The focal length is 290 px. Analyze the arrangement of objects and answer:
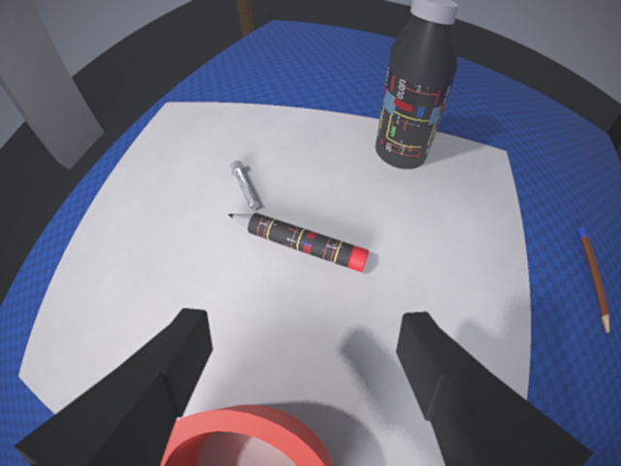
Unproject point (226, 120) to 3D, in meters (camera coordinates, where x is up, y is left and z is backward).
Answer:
(0.121, 0.091, -0.287)

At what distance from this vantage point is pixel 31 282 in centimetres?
19.8

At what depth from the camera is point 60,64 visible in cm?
117.2

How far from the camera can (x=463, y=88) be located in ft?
1.050

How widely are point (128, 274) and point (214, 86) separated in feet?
0.858

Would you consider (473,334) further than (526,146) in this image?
No

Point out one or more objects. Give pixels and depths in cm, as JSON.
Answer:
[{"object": "marker", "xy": [304, 240], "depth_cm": 19.3}, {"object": "bottle", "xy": [417, 84], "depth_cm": 16.9}, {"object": "pencil", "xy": [595, 278], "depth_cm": 17.4}, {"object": "bolt", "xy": [244, 183], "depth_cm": 22.8}]

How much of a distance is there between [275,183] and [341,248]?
87 mm

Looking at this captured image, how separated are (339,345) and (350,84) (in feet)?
0.958

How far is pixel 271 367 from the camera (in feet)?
0.546

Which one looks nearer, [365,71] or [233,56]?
[365,71]

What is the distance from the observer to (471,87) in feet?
1.059

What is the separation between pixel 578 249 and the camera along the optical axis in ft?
0.643

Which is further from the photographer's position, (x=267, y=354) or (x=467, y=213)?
(x=467, y=213)

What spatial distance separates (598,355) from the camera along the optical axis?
0.145 metres

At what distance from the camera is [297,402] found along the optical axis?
0.155m

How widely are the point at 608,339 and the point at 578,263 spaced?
0.082 meters

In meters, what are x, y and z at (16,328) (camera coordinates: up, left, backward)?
(-0.098, 0.301, -0.173)
